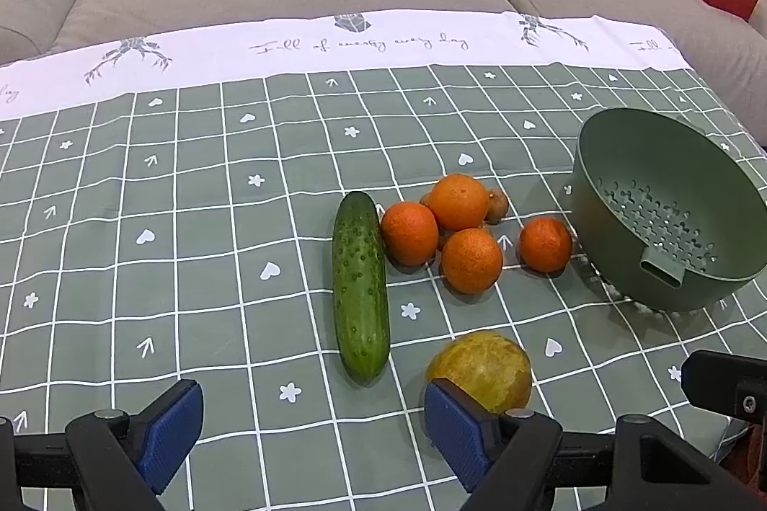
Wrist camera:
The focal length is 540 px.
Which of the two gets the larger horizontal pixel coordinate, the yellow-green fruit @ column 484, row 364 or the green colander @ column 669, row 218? The green colander.
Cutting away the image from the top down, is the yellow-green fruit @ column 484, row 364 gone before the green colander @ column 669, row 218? No.
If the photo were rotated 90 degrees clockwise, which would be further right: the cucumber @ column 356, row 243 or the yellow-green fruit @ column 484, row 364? The cucumber.
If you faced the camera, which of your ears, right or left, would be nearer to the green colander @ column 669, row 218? Left.
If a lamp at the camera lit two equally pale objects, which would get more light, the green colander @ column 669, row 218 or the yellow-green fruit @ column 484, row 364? The yellow-green fruit.
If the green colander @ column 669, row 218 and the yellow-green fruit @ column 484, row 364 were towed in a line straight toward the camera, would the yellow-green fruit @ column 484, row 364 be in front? Yes.
